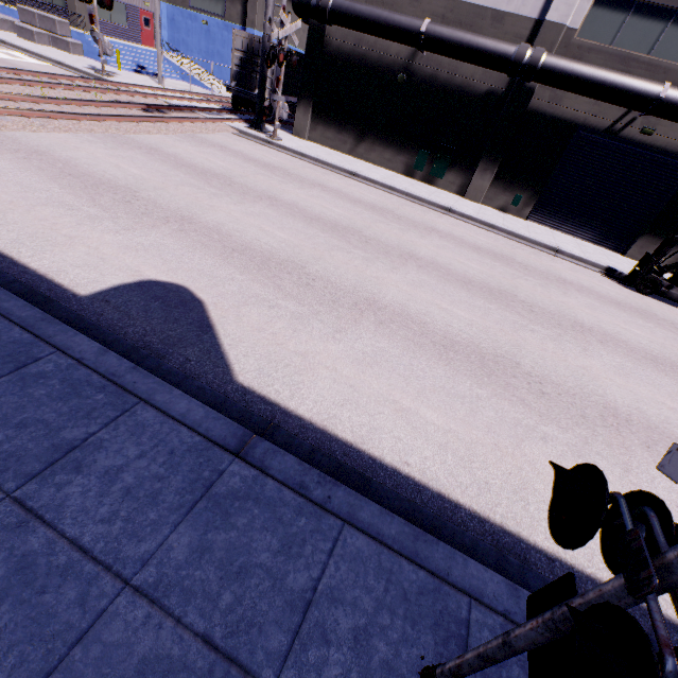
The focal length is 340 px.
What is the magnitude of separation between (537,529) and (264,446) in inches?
131

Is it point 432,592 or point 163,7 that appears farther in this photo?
point 163,7

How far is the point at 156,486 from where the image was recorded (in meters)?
3.06

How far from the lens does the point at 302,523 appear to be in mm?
3124

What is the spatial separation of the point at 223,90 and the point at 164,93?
11751 millimetres

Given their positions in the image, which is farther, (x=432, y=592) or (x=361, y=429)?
(x=361, y=429)

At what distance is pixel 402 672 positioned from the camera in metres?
2.49

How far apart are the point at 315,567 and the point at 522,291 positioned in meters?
9.95

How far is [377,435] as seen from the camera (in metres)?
4.50

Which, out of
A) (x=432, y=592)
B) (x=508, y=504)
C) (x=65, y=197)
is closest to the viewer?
(x=432, y=592)

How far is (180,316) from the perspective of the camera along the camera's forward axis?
17.6 ft

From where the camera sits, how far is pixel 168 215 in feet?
26.6

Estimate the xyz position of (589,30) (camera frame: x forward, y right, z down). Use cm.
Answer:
(1426, 1053, -1299)

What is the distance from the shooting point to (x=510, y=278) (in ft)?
35.8

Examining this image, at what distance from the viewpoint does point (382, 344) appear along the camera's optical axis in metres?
6.18

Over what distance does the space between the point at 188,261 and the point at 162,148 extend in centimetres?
877

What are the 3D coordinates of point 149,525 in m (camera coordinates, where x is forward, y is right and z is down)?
(2.80, -1.57, 1.54)

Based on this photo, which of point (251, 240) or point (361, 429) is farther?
point (251, 240)

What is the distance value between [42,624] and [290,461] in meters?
2.04

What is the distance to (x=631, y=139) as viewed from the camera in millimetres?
15192

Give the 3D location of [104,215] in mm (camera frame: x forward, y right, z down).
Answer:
(7324, -5064, -2663)

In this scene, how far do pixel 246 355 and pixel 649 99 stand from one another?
61.6 ft

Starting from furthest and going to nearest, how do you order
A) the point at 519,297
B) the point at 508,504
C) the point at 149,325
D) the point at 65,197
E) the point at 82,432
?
the point at 519,297
the point at 65,197
the point at 149,325
the point at 508,504
the point at 82,432
